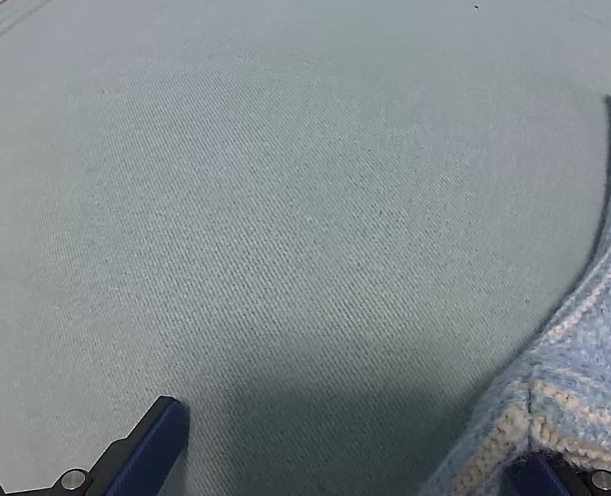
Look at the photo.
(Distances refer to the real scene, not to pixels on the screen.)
Measured point to point, the spot at pixel column 103, row 414 and the spot at pixel column 524, row 162 are 0.20 metres apart.
Measured point to point, the spot at pixel column 120, row 76 and the spot at pixel column 367, row 250 are 0.17 metres apart.
Measured point to point, the spot at pixel column 113, row 30 and the spot at pixel column 485, row 205 are 0.26 metres apart.
Of the spot at pixel column 113, row 30 and the spot at pixel column 485, row 205, the more distant from the viewpoint is the spot at pixel column 113, row 30.
